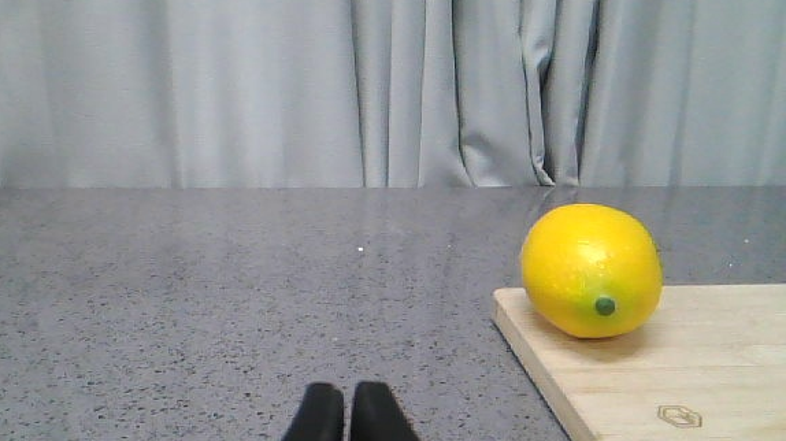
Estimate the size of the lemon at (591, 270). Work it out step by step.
Real span ≈ 6.8 cm
Endpoints: (591, 204), (591, 337)
Span in pixels = 337 - 204 = 133 px
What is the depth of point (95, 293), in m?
0.44
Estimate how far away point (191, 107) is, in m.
0.70
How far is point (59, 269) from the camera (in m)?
0.49
